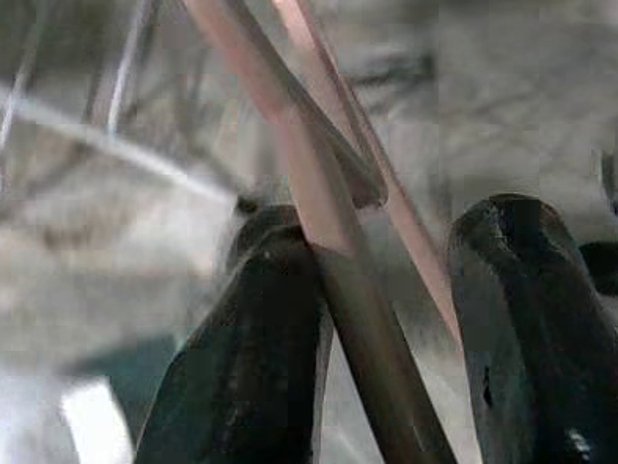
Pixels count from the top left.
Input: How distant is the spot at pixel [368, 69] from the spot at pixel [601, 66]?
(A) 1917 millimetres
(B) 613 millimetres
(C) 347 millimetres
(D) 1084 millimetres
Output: (C)
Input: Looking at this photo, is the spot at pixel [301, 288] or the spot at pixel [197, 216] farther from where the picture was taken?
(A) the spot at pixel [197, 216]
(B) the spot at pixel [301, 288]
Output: (A)
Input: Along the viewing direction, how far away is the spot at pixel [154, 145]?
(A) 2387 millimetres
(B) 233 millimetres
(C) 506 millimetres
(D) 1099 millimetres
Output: (D)
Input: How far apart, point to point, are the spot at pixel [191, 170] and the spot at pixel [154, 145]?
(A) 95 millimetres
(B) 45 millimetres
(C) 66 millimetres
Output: (A)
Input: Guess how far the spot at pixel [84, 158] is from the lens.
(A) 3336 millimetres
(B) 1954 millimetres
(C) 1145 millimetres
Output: (C)
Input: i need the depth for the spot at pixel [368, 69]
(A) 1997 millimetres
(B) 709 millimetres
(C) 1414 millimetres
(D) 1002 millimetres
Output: (D)
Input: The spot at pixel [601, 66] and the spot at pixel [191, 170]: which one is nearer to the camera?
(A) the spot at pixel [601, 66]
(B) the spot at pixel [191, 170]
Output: (A)
